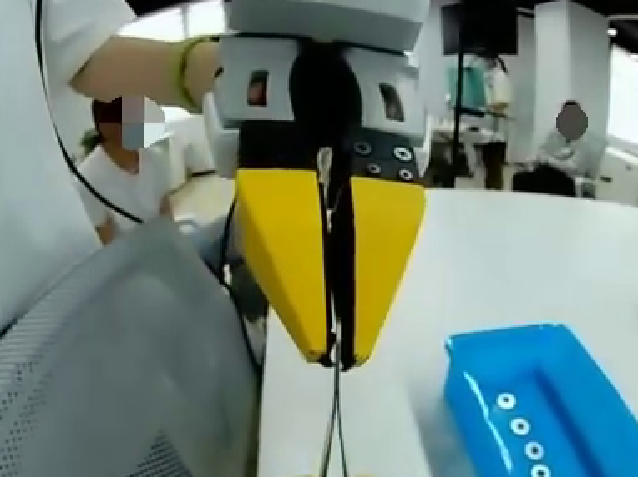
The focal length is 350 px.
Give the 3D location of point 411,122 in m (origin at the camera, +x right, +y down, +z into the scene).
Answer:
(0.029, -0.039, 0.108)

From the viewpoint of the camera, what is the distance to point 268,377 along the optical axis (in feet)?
0.937

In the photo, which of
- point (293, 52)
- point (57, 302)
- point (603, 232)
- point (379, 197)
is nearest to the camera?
point (379, 197)

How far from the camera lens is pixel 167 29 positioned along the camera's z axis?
3.714 m

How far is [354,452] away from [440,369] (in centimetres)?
11.3

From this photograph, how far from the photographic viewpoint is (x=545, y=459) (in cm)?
17.9

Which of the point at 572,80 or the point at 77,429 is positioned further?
the point at 572,80

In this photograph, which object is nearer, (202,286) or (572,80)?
(202,286)

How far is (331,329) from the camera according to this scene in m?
0.072

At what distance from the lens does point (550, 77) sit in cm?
320.6

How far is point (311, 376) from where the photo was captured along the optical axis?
28.6 centimetres

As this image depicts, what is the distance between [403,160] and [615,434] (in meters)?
0.247

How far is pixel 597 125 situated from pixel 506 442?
4.503 metres

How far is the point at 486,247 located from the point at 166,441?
497 millimetres

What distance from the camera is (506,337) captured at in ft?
0.811

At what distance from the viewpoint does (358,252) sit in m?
0.079

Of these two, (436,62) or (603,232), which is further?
(436,62)

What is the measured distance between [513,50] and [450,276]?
64.69 inches

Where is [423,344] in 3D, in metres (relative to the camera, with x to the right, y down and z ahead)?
(0.100, 0.099, 0.315)

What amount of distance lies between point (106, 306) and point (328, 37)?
20.1 cm

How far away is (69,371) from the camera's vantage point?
0.499 ft

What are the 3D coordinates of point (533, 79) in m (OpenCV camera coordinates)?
(2.730, -2.268, 3.711)

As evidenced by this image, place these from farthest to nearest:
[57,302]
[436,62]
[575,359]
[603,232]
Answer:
[436,62] > [603,232] > [575,359] > [57,302]
